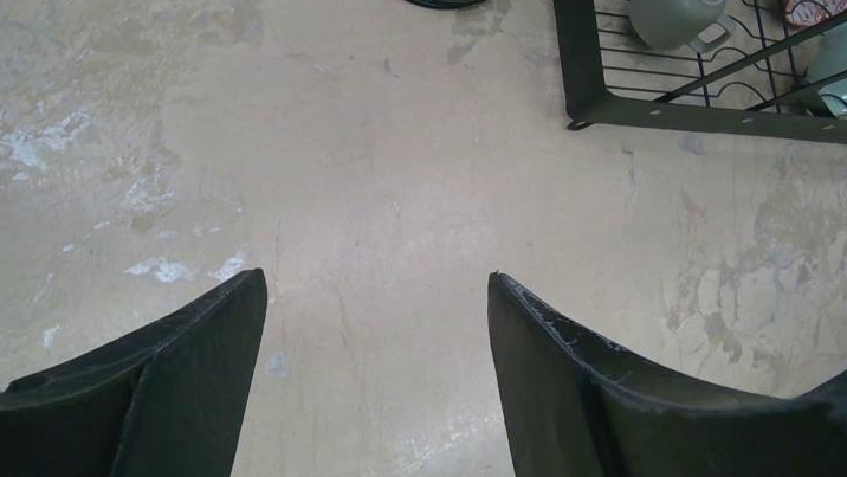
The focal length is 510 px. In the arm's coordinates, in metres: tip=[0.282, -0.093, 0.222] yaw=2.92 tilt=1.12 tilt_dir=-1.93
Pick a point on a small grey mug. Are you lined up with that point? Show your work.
Small grey mug: at (677, 2)
Where the gripper would land if lowered straight down: (300, 312)
Error right in the picture: about 0.287 m
Error up in the picture: about 0.250 m
Picture right, in the arm's axes = (cos(yaw), sin(yaw)) = (cos(2.92), sin(2.92)) = (-0.976, 0.220)
Picture up, in the arm's axes = (-sin(yaw), cos(yaw)) = (-0.220, -0.976)
Move = error right * picture right + error up * picture up = 0.287 * (-0.976, 0.220) + 0.250 * (-0.220, -0.976) = (-0.335, -0.181) m
Target = tip + move = (0.282, -0.093) + (-0.335, -0.181) = (-0.053, -0.274) m
Length of the move = sqrt((-0.335)^2 + (-0.181)^2) = 0.381 m
Lined up (within 0.02 m)? 0.381 >= 0.02, so no
